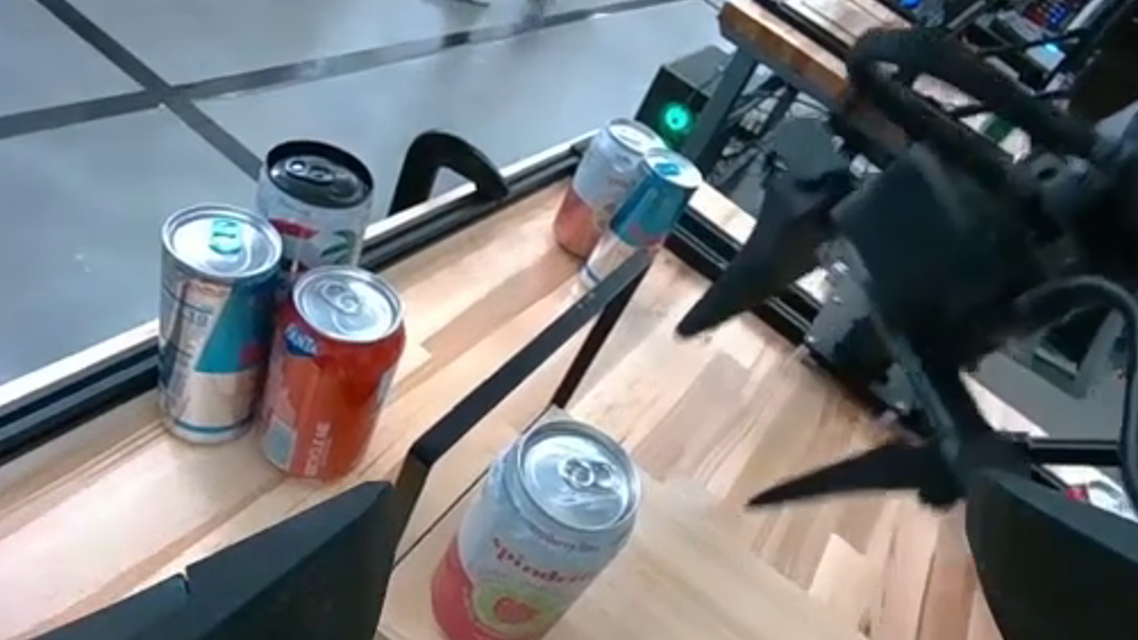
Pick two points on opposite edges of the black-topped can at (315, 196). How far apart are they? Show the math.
True span ≈ 6.9 cm
Edges: (297, 140), (338, 263)
Span in pixels = √((338 - 297)² + (263 - 140)²) = 130 px
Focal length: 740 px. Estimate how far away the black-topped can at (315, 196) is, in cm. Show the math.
Depth = focal length · true span / span in pixels = 740 · 6.9 / 130 = 39.3 cm
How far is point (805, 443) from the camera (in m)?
0.666
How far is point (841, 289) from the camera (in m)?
0.842
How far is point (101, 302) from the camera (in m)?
1.493
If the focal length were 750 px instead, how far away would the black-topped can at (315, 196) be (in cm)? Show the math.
Depth = focal length · true span / span in pixels = 750 · 6.9 / 130 = 39.8 cm
